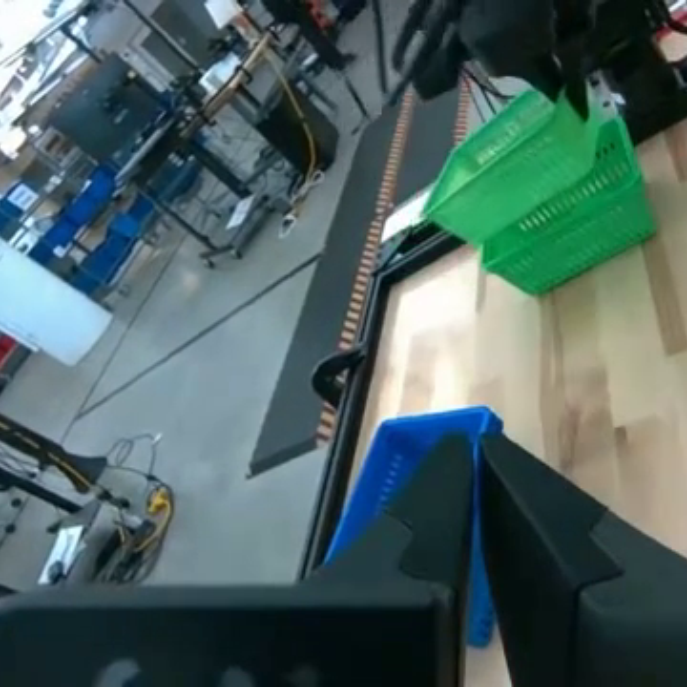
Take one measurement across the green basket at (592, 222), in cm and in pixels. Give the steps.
Actual size: about 14.1 cm
Opposite edges: (520, 288), (637, 169)
Size in pixels = sqrt((637 - 520)^2 + (288 - 169)^2) = 167 px
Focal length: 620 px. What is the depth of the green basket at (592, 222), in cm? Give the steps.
Depth = focal length * actual size / size in pixels = 620 * 14.1 / 167 = 52.3 cm
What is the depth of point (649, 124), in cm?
60.2
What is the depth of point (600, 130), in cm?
49.5
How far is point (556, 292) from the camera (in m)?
0.562
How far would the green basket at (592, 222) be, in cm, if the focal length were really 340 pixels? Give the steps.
Depth = focal length * actual size / size in pixels = 340 * 14.1 / 167 = 28.7 cm
